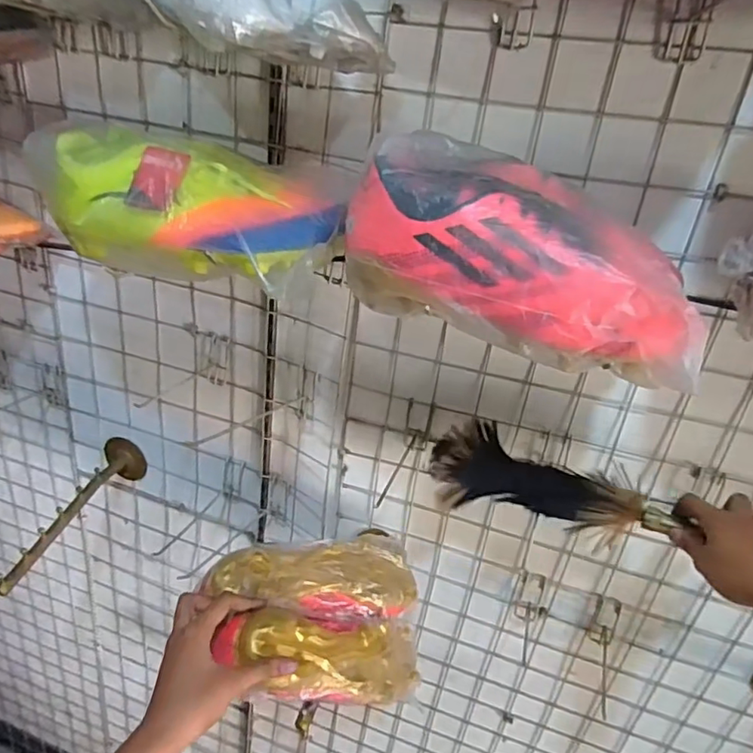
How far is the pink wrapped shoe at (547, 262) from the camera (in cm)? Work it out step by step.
Edges: (346, 212), (705, 331)
Real size parallel to the image plane ≈ 28.2 cm
Size in pixels = sqrt((705 - 346)^2 + (331 - 212)^2) = 378 px
Focal length ≈ 570 px
Depth = focal length * real size / size in pixels = 570 * 28.2 / 378 = 42.5 cm
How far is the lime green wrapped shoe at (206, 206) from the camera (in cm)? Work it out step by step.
Edges: (26, 168), (345, 232)
Real size parallel to the image plane ≈ 28.1 cm
Size in pixels = sqrt((345 - 26)^2 + (232 - 168)^2) = 325 px
Depth = focal length * real size / size in pixels = 570 * 28.1 / 325 = 49.3 cm
